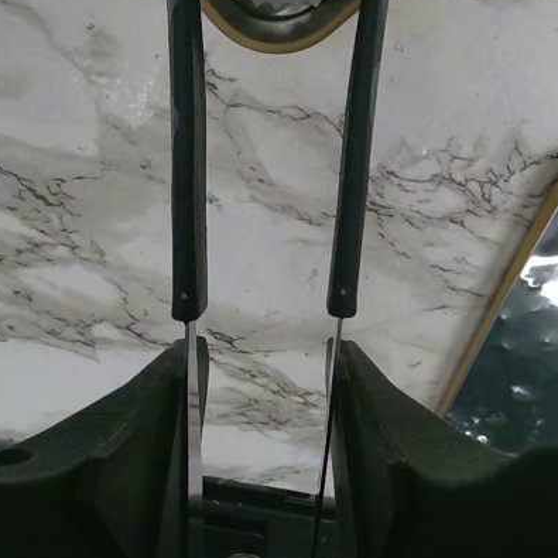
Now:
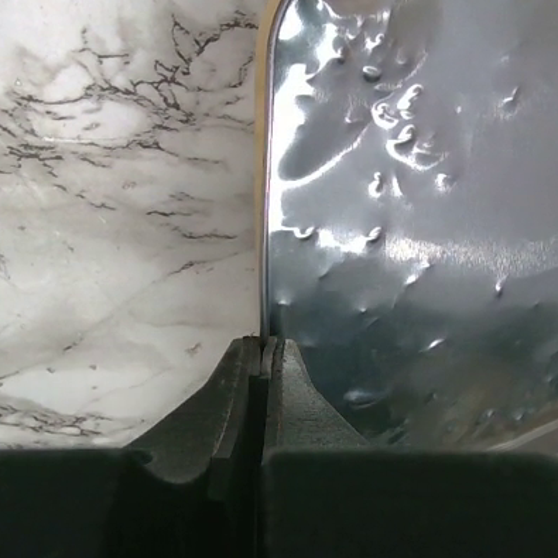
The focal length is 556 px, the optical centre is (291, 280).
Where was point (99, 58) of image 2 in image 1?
[452, 158]
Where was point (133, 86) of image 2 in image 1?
[465, 181]
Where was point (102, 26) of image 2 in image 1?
[465, 138]
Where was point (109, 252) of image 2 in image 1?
[391, 285]
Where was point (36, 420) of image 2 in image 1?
[278, 386]
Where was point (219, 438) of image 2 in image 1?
on the gripper
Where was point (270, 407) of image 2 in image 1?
on the gripper
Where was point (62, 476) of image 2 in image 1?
on the gripper
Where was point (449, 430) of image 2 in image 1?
out of view
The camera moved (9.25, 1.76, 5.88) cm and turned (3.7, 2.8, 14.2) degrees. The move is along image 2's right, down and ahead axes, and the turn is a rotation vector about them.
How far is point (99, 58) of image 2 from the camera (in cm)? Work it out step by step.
In image 1: (452, 158)
Lens distortion: small
Corrected for the turn = (452, 158) rotated by (-3.7, -2.8, -14.2) degrees = (392, 165)
Shift in x = 392 - 99 = 293 px
Pixels from centre = 392 - 291 = 101 px
Depth = (focal length * move right - pixels from centre * move ahead) / shift = (556 * 9.25 - 101 * 5.88) / 293 = (5143 - 593.88) / 293 = 4549.12 / 293 = 15.5 cm
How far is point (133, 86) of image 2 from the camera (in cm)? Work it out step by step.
In image 1: (465, 181)
Lens distortion: small
Corrected for the turn = (465, 181) rotated by (-3.7, -2.8, -14.2) degrees = (410, 183)
Shift in x = 410 - 133 = 277 px
Pixels from centre = 410 - 291 = 119 px
Depth = (focal length * move right - pixels from centre * move ahead) / shift = (556 * 9.25 - 119 * 5.88) / 277 = (5143 - 699.72) / 277 = 4443.28 / 277 = 16.0 cm
